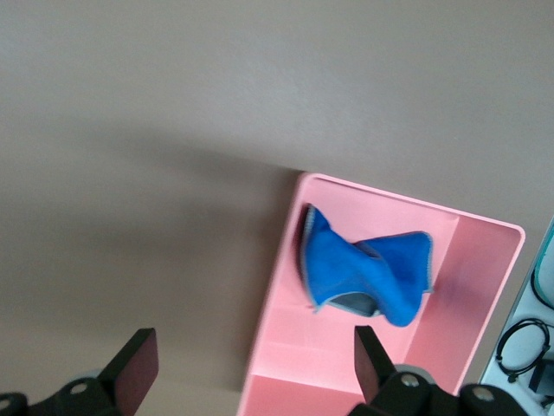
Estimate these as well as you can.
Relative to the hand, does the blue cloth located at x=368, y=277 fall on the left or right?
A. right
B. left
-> A
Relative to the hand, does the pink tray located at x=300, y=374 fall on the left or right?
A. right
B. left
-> A
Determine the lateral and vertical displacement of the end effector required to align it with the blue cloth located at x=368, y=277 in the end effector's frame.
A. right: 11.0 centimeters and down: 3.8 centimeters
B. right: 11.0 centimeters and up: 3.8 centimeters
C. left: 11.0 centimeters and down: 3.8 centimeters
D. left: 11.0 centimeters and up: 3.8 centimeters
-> A
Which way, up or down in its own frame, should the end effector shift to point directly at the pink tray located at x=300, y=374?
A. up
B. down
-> B
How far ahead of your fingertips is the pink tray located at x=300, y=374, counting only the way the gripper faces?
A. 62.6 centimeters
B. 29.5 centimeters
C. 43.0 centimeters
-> B
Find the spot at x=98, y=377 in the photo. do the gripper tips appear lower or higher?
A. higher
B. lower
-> A
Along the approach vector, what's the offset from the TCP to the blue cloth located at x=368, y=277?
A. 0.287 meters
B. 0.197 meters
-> B
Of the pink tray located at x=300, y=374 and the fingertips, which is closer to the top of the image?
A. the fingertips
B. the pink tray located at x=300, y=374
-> A
